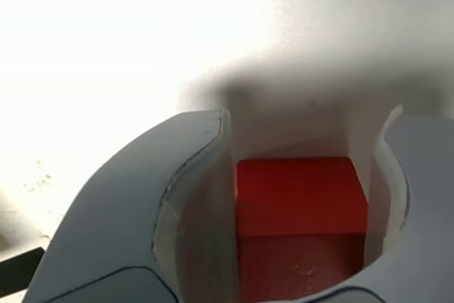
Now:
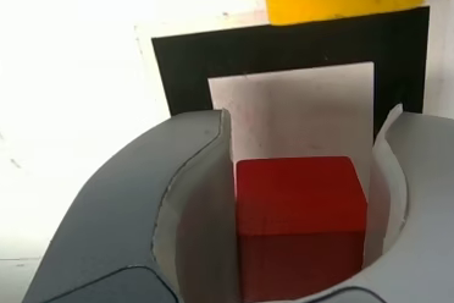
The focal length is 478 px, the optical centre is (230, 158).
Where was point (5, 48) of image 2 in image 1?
out of view
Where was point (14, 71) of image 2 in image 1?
out of view
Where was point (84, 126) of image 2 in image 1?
out of view
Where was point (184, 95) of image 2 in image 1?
out of view
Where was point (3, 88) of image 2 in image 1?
out of view
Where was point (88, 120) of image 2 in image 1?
out of view
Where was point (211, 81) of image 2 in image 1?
out of view
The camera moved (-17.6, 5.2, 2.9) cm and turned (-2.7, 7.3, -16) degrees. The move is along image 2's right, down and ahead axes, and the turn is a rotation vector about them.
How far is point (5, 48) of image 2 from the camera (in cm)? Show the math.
In image 1: out of view, so can't triangulate
Depth by eye ≈ 18.3 cm
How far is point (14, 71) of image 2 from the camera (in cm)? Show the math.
In image 1: out of view, so can't triangulate
Depth by eye ≈ 18.8 cm
